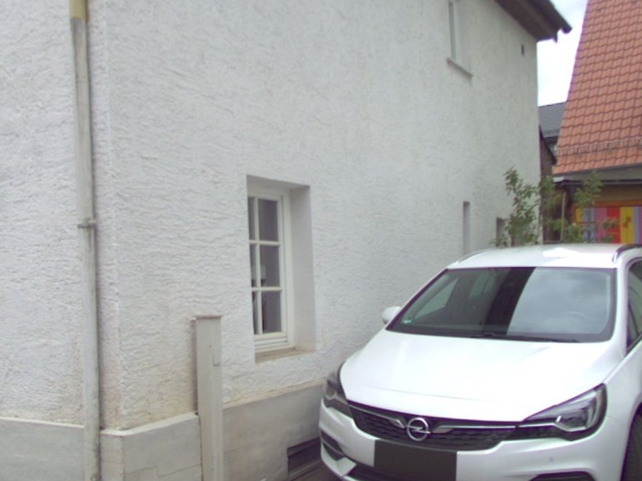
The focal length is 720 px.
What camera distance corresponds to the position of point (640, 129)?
19934 mm

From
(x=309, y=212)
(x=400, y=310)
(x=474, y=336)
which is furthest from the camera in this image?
(x=400, y=310)

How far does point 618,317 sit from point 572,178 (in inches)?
332

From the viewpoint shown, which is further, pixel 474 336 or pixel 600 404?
pixel 474 336

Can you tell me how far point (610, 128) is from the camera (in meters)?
20.5

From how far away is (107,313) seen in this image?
3485 mm

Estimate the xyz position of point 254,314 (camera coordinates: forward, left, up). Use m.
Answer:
(4.56, 0.43, -0.46)

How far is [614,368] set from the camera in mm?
4112

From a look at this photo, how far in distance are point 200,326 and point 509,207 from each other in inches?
258

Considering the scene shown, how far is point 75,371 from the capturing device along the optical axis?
904 cm

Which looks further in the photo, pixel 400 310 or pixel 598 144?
pixel 598 144

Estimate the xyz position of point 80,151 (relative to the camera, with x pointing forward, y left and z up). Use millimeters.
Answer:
(3479, 1194, 430)

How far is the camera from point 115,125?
3.57 m

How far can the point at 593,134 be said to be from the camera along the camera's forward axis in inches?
810

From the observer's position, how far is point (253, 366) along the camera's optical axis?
4.44m

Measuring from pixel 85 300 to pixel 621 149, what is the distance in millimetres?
18549

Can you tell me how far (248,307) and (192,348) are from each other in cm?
61

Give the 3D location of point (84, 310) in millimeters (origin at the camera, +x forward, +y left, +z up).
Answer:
(3521, 1197, -342)

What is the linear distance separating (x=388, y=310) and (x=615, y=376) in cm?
198

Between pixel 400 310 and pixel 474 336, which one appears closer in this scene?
pixel 474 336

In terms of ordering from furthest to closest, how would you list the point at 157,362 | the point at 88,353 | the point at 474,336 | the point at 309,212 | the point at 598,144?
the point at 598,144
the point at 309,212
the point at 474,336
the point at 157,362
the point at 88,353

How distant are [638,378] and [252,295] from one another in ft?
7.13

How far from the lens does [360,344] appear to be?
4.89 m
